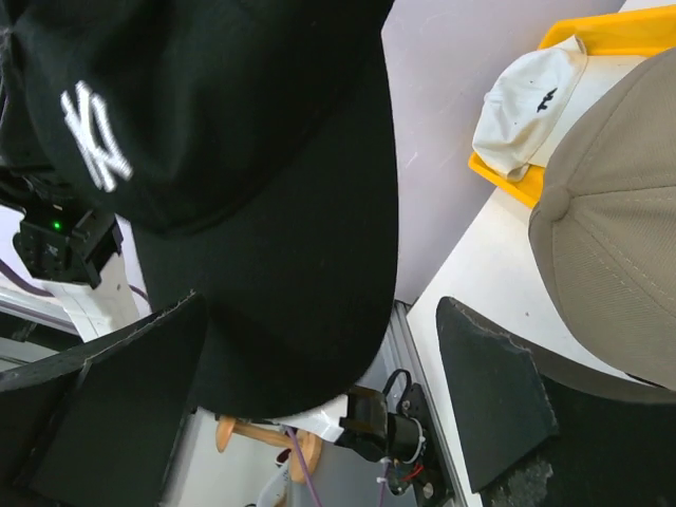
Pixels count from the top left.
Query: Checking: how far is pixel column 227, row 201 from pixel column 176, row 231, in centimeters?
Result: 2.4
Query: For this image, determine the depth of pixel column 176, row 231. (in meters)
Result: 0.143
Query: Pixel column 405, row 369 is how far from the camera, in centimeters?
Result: 76.5
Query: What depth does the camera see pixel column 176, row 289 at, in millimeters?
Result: 152
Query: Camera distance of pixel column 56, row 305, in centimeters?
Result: 83.7
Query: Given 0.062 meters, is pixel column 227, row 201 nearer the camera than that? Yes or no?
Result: No
